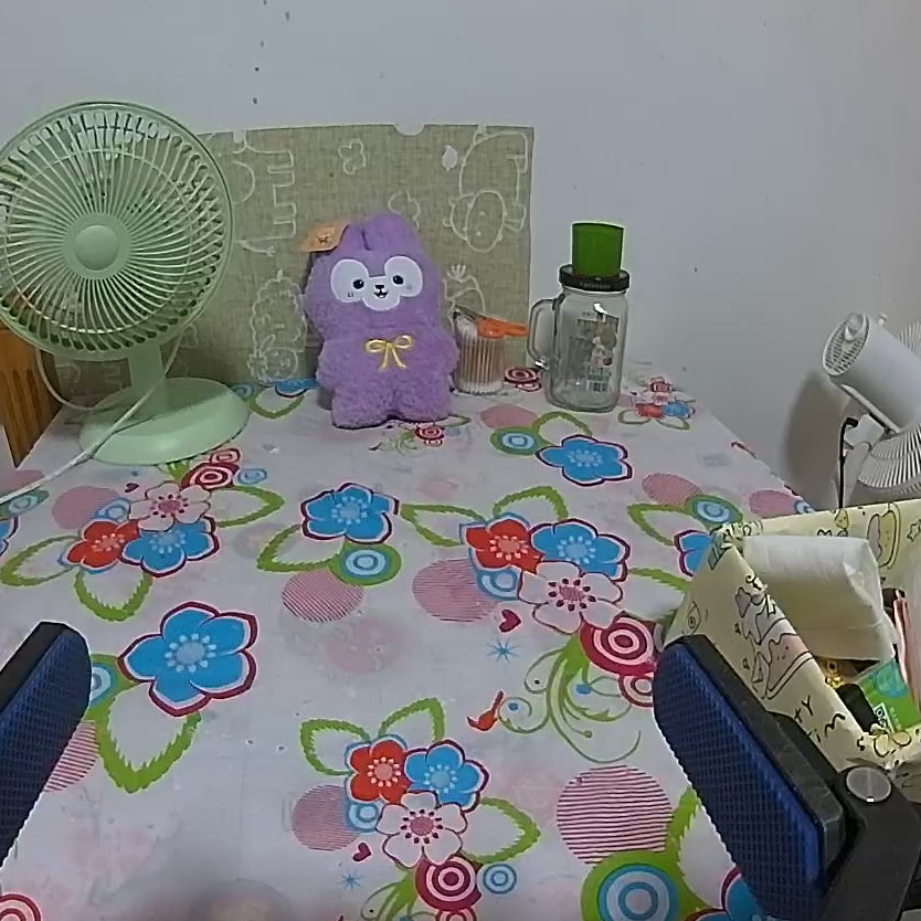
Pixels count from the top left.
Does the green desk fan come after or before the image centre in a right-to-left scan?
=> after
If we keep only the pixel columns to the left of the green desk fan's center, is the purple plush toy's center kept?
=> no
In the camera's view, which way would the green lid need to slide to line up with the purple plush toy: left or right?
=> left
